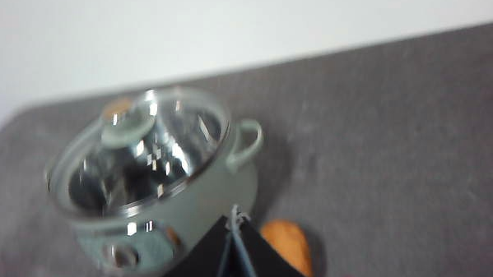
<question>fingertips to the pot at 142,183, forward component along the approach axis only, in inches?</question>
<answer>approx. 14.9 in</answer>
<question>fingertips to the lid at 135,157, forward component along the approach axis only, in inches?</question>
<answer>approx. 14.9 in</answer>
<question>From the jaws, how far left or right is the pot at 142,183, in inches?</question>
<answer>5.4 in to the left</answer>
